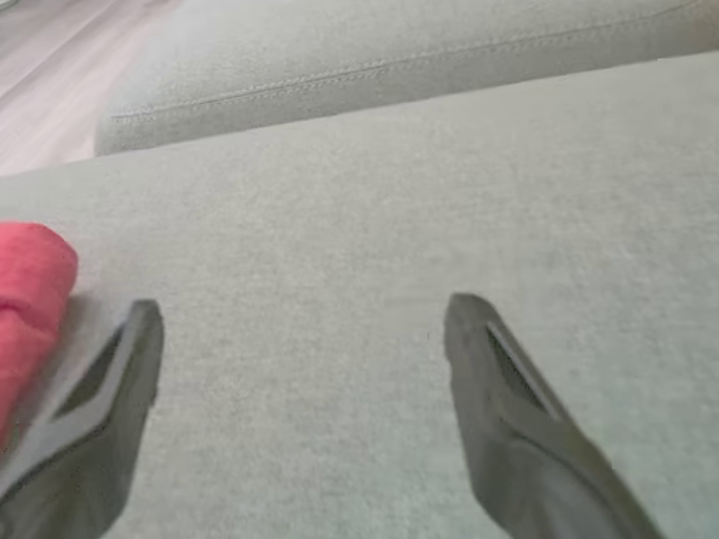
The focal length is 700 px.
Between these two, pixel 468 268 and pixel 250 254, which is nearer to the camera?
pixel 468 268

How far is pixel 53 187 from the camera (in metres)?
0.399

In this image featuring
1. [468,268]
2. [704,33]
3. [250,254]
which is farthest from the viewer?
[704,33]

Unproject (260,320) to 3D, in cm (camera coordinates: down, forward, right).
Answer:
(1.7, 23.9, -3.4)

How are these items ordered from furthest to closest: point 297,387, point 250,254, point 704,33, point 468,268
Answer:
point 704,33 → point 250,254 → point 468,268 → point 297,387

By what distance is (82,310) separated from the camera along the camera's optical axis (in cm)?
27.0

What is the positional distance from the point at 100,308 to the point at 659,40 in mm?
437

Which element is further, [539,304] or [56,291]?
[56,291]

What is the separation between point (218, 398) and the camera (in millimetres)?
214

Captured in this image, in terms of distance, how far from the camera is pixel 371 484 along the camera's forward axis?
0.179 m

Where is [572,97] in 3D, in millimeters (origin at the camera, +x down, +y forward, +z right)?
(-80, 335, 98)

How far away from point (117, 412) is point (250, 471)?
0.114 m

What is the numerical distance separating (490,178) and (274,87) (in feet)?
1.077

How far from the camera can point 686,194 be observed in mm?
245

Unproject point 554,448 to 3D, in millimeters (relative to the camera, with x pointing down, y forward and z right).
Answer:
(19, 79, 21)

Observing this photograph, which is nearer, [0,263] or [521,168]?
[0,263]

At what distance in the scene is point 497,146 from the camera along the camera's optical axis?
12.06 inches

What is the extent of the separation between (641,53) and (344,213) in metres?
0.337

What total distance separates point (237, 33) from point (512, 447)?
1.965 ft

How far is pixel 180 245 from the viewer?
294 mm

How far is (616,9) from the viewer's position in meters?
0.521

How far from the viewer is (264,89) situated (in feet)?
1.860

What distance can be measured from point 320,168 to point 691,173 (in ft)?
0.499
